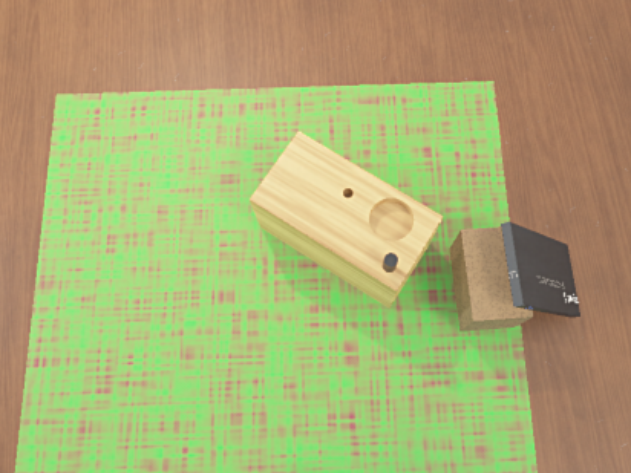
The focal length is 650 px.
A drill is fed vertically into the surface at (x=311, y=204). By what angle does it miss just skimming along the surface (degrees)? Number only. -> 90
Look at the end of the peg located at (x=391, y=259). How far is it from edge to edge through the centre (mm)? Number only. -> 10
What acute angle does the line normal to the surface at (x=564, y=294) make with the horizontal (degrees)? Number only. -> 40
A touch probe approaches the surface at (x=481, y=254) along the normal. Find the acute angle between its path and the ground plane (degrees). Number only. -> 90
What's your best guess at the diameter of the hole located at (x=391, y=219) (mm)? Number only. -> 33
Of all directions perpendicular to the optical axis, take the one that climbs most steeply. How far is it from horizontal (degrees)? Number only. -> 16
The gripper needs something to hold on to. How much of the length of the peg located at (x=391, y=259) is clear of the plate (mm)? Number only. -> 19
